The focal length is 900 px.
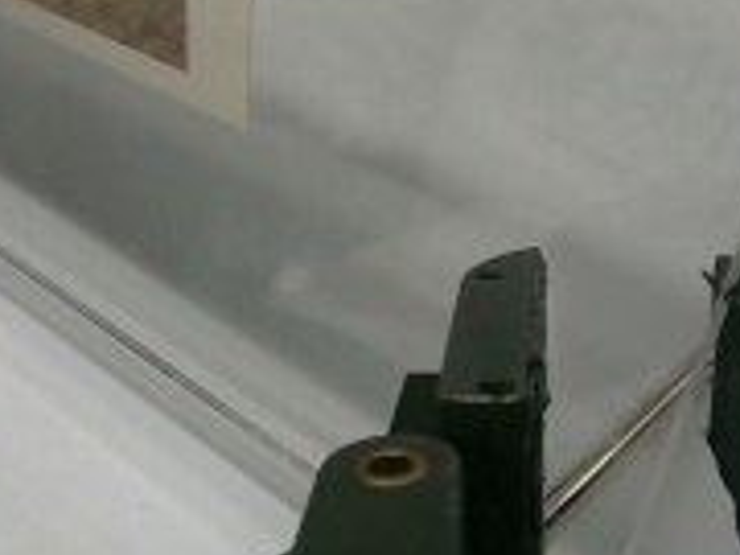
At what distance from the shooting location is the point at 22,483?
0.593 ft

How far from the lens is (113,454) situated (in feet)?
0.592

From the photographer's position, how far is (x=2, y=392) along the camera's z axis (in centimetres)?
19.5

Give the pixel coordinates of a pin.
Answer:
(631, 441)

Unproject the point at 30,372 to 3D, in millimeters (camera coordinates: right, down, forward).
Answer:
(-66, 19, 196)

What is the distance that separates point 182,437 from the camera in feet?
0.593

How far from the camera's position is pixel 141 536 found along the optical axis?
0.169 meters

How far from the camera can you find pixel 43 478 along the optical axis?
18.0 cm

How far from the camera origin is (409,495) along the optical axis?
7.1cm

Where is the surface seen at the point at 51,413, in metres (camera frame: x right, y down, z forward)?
(-0.060, 0.026, 0.189)

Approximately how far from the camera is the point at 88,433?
18.5 cm
